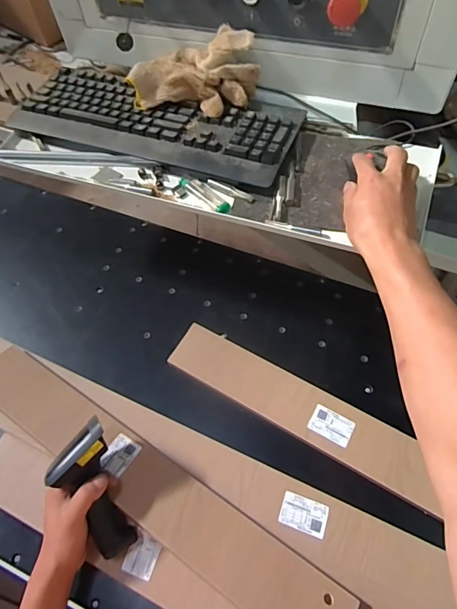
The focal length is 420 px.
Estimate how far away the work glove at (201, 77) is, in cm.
61.6
